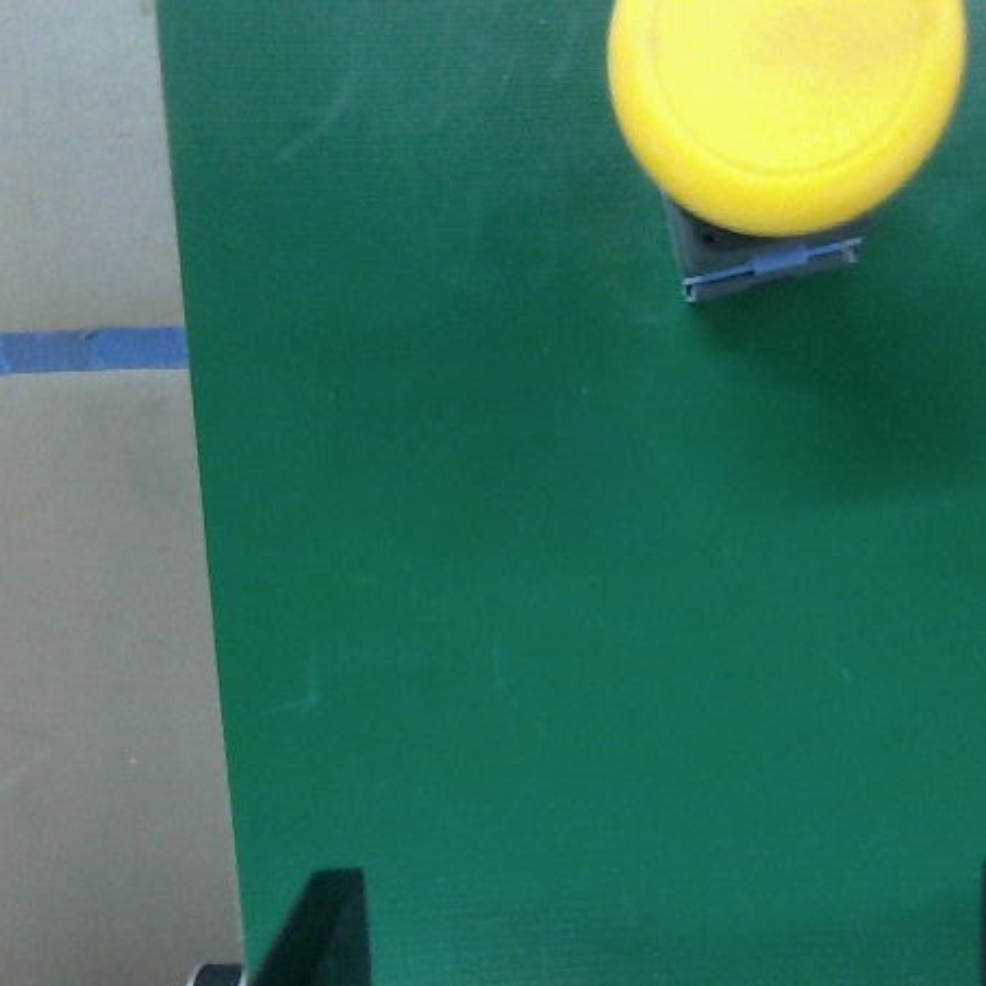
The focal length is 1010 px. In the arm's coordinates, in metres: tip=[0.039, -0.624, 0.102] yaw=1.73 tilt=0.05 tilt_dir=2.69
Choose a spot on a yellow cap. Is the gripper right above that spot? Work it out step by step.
Yellow cap: at (778, 118)
Spot straight below the gripper: (651, 811)
Offset right in the picture: about 0.010 m
Offset up in the picture: about 0.107 m
Picture right, in the arm's axes = (cos(yaw), sin(yaw)) = (cos(1.73), sin(1.73)) = (-0.159, 0.987)
Picture up, in the arm's axes = (-sin(yaw), cos(yaw)) = (-0.987, -0.159)
Move = offset right * picture right + offset up * picture up = 0.010 * (-0.159, 0.987) + 0.107 * (-0.987, -0.159) = (-0.107, -0.007) m
Goal = tip + move = (0.039, -0.624) + (-0.107, -0.007) = (-0.068, -0.631) m
Length of the move = sqrt((-0.107)^2 + (-0.007)^2) = 0.107 m
Lined up (within 0.02 m)? 0.107 >= 0.02, so no
